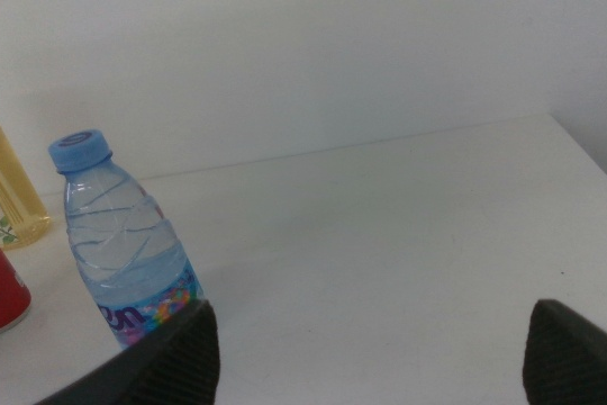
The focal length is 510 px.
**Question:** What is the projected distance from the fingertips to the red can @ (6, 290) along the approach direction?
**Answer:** Approximately 275 mm.

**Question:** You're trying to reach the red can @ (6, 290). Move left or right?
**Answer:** Left.

